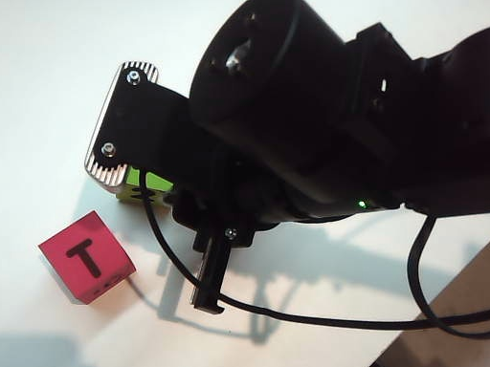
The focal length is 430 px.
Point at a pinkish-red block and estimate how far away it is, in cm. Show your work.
Location: (84, 252)
Opposite edges: (60, 276), (115, 238)
Size in the image = √((115 - 60)² + (276 - 238)²) = 67 px
True size ≈ 4.9 cm
Distance = focal length · true size / size in the image = 430 · 4.9 / 67 = 31.4 cm
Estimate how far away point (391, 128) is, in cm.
16.2
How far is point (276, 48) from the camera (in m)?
0.148
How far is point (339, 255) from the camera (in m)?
0.415
